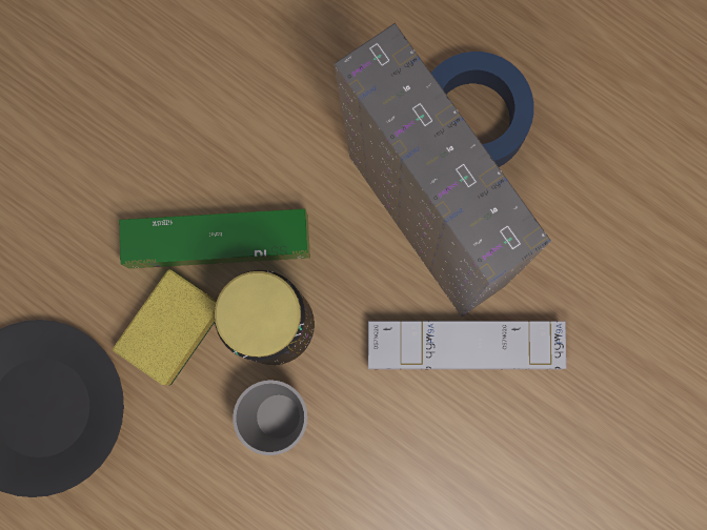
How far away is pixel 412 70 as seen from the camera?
816 millimetres

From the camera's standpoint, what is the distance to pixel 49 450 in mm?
1107

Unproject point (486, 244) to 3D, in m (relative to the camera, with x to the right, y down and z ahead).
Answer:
(0.097, -0.015, 0.799)

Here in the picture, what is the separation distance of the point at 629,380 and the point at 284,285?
1.226 feet

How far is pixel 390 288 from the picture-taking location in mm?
1120

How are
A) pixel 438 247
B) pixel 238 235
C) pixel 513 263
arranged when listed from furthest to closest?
1. pixel 238 235
2. pixel 438 247
3. pixel 513 263

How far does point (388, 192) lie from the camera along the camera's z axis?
40.01 inches

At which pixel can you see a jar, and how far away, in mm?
(264, 318), 971 mm

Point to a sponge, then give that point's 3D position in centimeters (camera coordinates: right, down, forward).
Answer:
[167,328], at (-18.2, 6.2, 108.8)

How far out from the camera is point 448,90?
1136 mm

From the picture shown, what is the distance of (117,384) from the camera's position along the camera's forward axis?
1.099m

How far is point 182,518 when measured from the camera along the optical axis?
1.099 m

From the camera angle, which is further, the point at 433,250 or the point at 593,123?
the point at 593,123

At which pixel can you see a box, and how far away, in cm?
[433,172], 80.6 cm

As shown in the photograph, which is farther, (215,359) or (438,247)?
(215,359)

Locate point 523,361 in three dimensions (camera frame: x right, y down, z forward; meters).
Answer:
(0.165, 0.094, 1.069)

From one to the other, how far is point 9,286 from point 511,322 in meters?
0.508

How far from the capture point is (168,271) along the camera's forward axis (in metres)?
1.095

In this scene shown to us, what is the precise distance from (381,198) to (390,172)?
0.620 feet

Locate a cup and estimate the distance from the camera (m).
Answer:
(269, 418), 1.104 m

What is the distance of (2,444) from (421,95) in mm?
581
